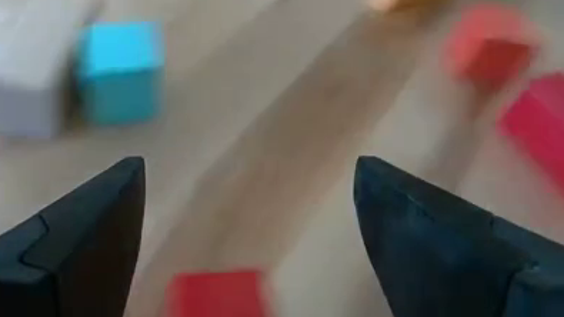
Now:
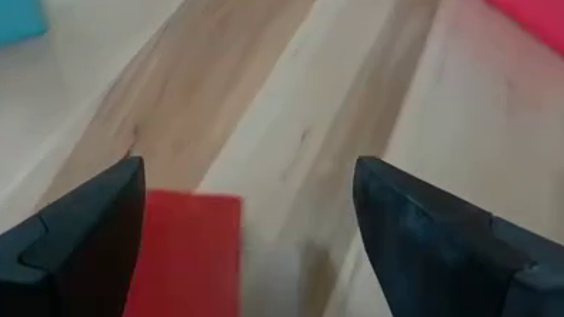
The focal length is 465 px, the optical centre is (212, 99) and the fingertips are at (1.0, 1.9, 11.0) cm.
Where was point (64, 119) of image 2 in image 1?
[171, 191]
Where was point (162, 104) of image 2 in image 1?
[249, 194]
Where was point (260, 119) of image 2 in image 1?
[326, 223]
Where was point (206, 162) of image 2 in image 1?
[281, 253]
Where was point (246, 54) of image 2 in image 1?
[318, 161]
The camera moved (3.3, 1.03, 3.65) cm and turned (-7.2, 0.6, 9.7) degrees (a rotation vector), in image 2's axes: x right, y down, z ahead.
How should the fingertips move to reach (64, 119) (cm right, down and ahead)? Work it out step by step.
Match in image 1: (171, 191)
Lens distortion: small
With the camera's turn undone = (171, 191) rotated by (7.2, -0.6, -9.7) degrees = (178, 138)
Parallax in x = 178 - 64 = 114 px
Pixels from centre = 178 - 212 = -34 px
Depth = (focal length * move right - pixels from centre * move ahead) / parallax = (465 * 3.3 - (-34) * 3.65) / 114 = (1534.5 - (-124.1)) / 114 = 1658.6 / 114 = 14.5 cm
Right of the camera = (x - centre x) * depth / focal length = (64 - 212) * 14.5 / 465 = -4.6 cm
Down from the camera = (y - centre y) * depth / focal length = (119 - 99) * 14.5 / 465 = 0.6 cm
From the fingertips = (right, down, depth) - fingertips = (-4.6, 0.6, 14.5) - (1.0, 1.9, 11.0) = (-5.6, -1.3, 3.5) cm
Between the fingers? no
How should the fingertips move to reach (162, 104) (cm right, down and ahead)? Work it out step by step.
Match in image 1: (249, 194)
Lens distortion: small
With the camera's turn undone = (249, 194) rotated by (7.2, -0.6, -9.7) degrees = (254, 128)
Parallax in x = 254 - 162 = 92 px
Pixels from centre = 254 - 212 = 42 px
Depth = (focal length * move right - pixels from centre * move ahead) / parallax = (465 * 3.3 - 42 * 3.65) / 92 = (1534.5 - 153.3) / 92 = 1381.2 / 92 = 15.0 cm
Right of the camera = (x - centre x) * depth / focal length = (162 - 212) * 15.0 / 465 = -1.6 cm
Down from the camera = (y - centre y) * depth / focal length = (104 - 99) * 15.0 / 465 = 0.2 cm
From the fingertips = (right, down, depth) - fingertips = (-1.6, 0.2, 15.0) - (1.0, 1.9, 11.0) = (-2.6, -1.7, 4.0) cm
Between the fingers? no
